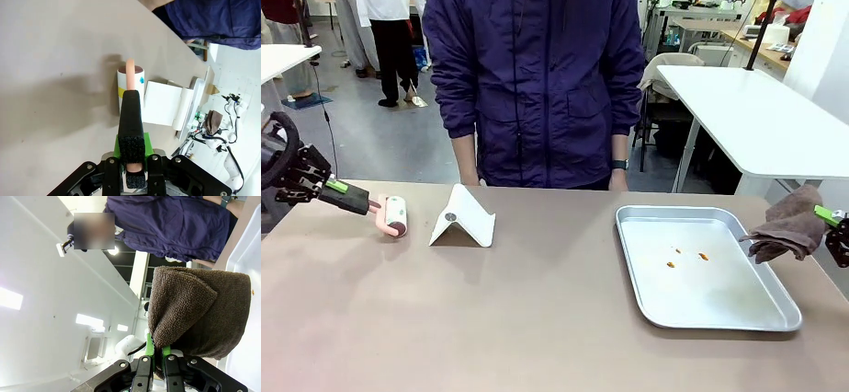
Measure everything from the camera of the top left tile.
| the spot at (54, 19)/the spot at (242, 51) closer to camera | the spot at (54, 19) |
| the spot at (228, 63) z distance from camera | 3.2 m |
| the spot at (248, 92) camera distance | 3.0 m |
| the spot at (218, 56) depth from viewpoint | 3.4 m |
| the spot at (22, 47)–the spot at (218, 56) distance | 4.2 m |
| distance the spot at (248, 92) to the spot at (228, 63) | 0.9 m |
